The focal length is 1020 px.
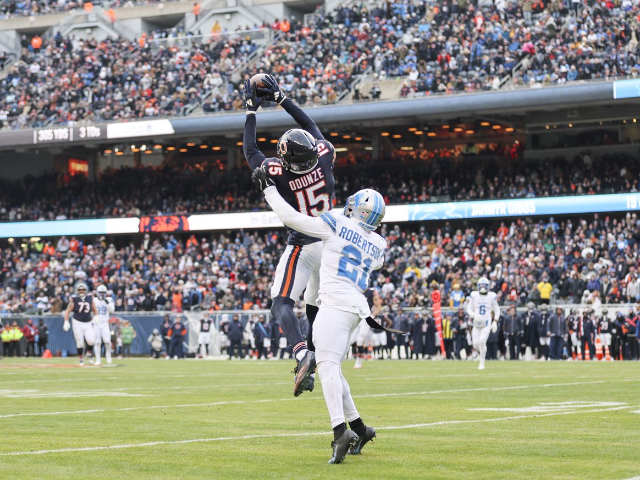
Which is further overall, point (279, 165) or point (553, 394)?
point (553, 394)

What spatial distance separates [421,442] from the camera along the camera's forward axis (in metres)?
7.93

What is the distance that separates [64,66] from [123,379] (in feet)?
117

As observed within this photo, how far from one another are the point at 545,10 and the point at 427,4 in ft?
19.5

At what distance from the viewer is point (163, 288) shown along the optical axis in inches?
1579

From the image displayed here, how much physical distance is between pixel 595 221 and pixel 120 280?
1888 cm

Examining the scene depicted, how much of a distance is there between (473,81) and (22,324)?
19008mm

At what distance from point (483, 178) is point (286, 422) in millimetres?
31998

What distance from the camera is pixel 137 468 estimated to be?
21.7 feet

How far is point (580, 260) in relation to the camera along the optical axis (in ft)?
109

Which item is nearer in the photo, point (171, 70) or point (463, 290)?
point (463, 290)

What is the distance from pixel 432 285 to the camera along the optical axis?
33.7m

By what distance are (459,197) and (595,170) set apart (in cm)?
523

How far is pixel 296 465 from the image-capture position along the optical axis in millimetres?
6784

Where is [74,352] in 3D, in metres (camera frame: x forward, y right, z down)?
(37.02, -8.86, 4.05)

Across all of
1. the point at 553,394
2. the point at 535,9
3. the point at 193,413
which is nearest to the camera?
the point at 193,413

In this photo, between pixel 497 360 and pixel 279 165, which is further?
pixel 497 360

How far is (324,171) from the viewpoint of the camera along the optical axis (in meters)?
9.26

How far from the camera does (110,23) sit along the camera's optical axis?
2164 inches

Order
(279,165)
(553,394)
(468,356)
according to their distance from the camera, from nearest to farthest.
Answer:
(279,165) → (553,394) → (468,356)

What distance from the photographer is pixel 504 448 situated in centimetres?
740

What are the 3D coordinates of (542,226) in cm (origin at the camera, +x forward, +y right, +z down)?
(3643, 797, -47)

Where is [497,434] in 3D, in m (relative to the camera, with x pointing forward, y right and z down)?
(8.32, 1.45, 1.59)
